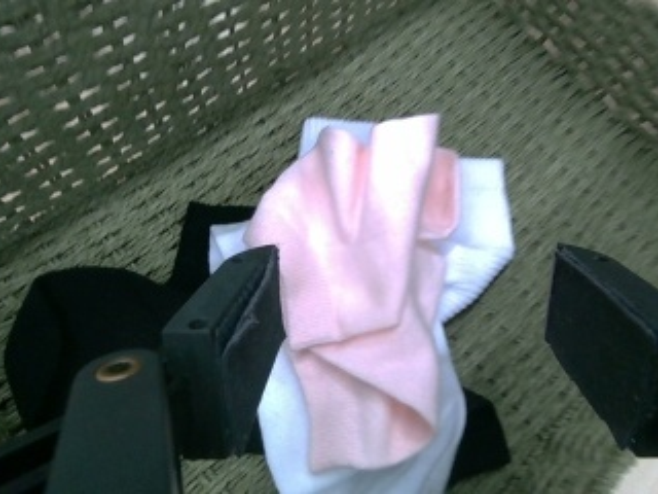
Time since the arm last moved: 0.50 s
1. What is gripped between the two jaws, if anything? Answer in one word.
Nothing
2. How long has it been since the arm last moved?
0.50 s
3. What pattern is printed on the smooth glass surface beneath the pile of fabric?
It's woven, not smooth glass.
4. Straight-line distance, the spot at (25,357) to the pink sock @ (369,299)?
Approximately 0.148 metres.
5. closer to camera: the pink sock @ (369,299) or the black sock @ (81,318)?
The pink sock.
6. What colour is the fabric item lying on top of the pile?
The item on top of the pile is pink.
